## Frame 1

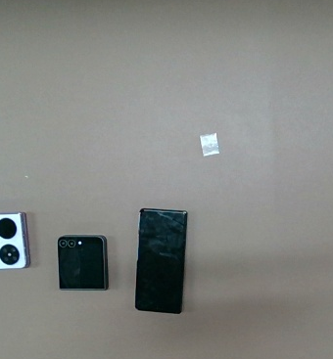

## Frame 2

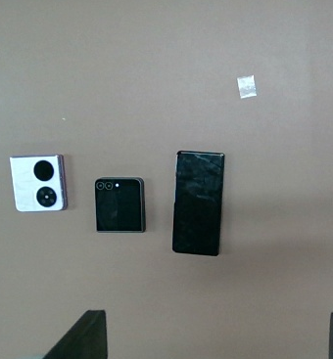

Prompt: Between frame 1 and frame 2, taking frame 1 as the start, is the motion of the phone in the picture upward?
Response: Yes.

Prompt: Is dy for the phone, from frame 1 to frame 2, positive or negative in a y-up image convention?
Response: Positive.

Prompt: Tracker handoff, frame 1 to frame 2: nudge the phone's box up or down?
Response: Up.

